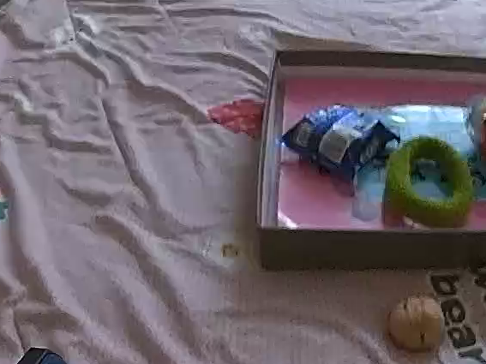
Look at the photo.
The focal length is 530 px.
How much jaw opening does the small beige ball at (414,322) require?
0.032 m
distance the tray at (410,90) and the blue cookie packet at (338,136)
0.134 m
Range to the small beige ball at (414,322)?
0.294 m
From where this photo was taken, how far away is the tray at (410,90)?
0.491 m
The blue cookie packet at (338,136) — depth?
0.398 m
